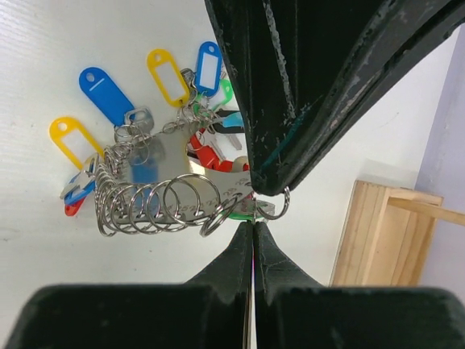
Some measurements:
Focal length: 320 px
**In the real world, how wide is the blue tag located at (95, 82)? Answer in cm. Leave out the unit.**
2.0

**depth from camera for the yellow tag located at (70, 136)
Answer in cm. Leave out the unit.**
22.6

